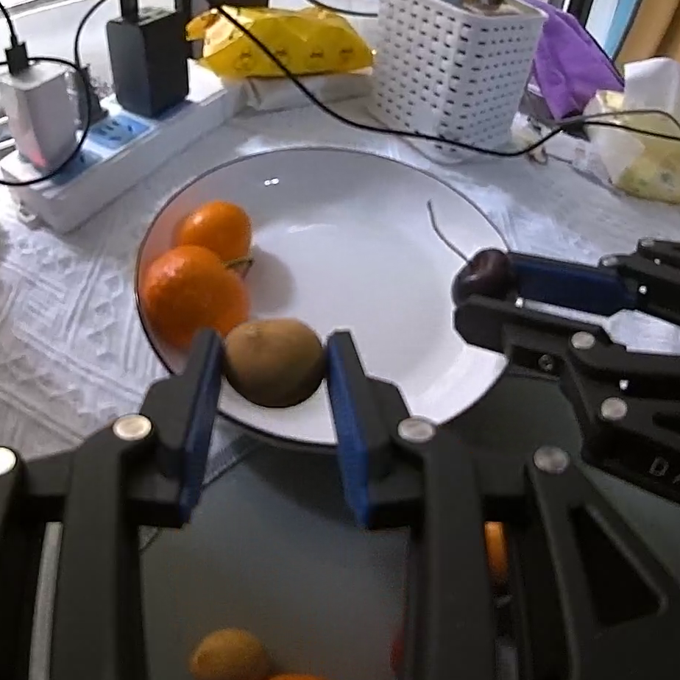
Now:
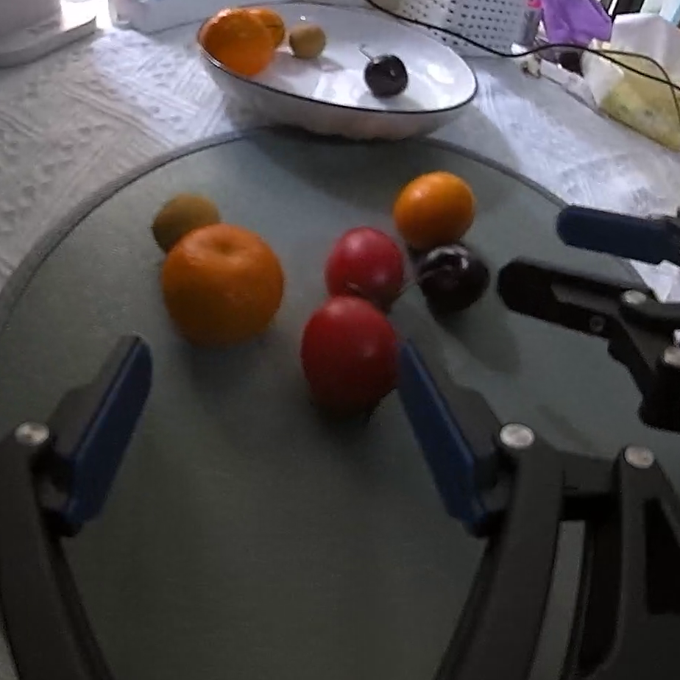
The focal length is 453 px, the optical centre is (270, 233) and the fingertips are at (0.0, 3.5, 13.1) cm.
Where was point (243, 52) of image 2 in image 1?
[206, 329]
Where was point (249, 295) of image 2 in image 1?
out of view
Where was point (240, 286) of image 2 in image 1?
out of view
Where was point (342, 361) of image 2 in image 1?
out of view
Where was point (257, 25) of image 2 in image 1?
[217, 275]
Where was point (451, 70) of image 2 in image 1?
[472, 227]
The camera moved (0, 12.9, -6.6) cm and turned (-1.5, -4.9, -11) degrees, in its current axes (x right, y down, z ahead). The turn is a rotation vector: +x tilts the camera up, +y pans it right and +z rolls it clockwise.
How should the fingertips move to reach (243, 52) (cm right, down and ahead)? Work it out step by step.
Same point in image 1: (206, 329)
Lens distortion: small
Corrected for the turn = (206, 329) rotated by (1.5, 4.9, 11) degrees = (229, 306)
Disparity in y = 306 - 52 = 254 px
Pixels from centre = 306 - 233 = 73 px
Depth = (focal length * move down - pixels from centre * move ahead) / disparity = (453 * 12.9 - 73 * (-6.6)) / 254 = (5843.7 - (-481.8)) / 254 = 6325.5 / 254 = 24.9 cm
Right of the camera ≈ -1.6 cm
Down from the camera ≈ -10.6 cm
Offset = (right, down, depth) - fingertips = (-1.6, -10.6, 24.9) - (0.0, 3.5, 13.1) = (-1.6, -14.1, 11.8) cm
Would the fingertips close on that exact spot? no
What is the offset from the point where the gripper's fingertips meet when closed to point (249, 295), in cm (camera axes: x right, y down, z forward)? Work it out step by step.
Same point in image 1: out of view, so can't triangulate
Estimated depth ≈ 13.0 cm
Right of the camera = (x - centre x) * depth / focal length = (249 - 270) * 13.0 / 453 = -0.6 cm
Down from the camera = (y - centre y) * depth / focal length = (295 - 233) * 13.0 / 453 = 1.8 cm
Offset = (right, down, depth) - fingertips = (-0.6, 1.8, 13.0) - (0.0, 3.5, 13.1) = (-0.6, -1.7, -0.1) cm
Would the fingertips close on that exact spot? maybe
